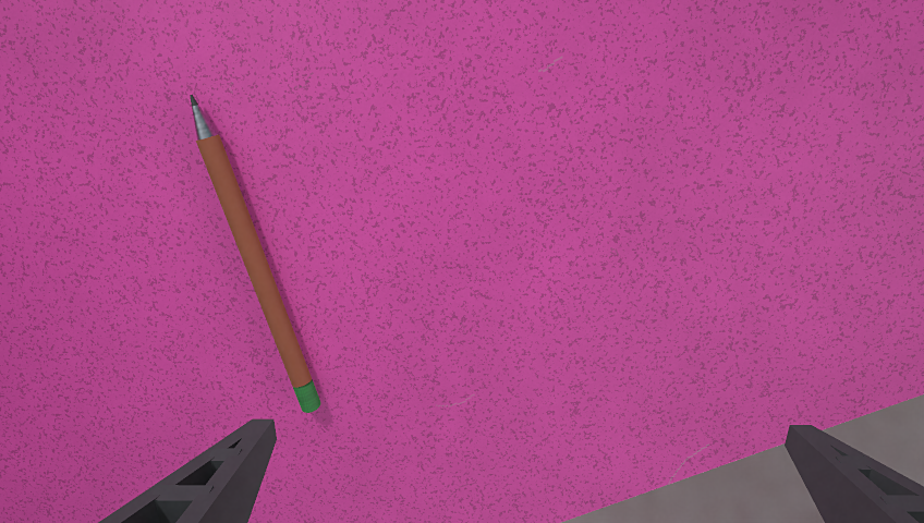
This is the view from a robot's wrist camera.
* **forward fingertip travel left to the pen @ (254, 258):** 0.12 meters
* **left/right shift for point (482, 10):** 0.01 meters left
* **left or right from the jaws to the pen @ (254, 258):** left
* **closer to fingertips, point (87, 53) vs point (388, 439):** point (388, 439)
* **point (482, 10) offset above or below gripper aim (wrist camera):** 0.07 meters up
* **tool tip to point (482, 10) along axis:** 0.13 meters
